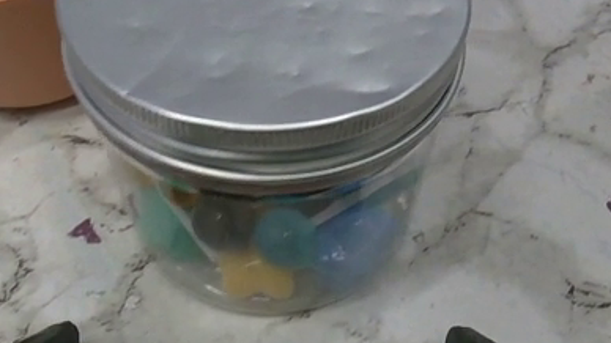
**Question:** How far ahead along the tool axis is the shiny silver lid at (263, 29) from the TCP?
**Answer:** Around 26 mm forward.

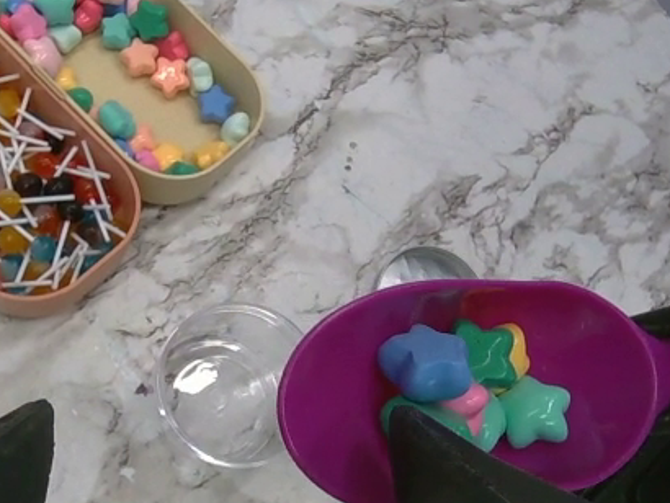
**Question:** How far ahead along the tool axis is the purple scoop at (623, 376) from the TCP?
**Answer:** Around 32 mm forward.

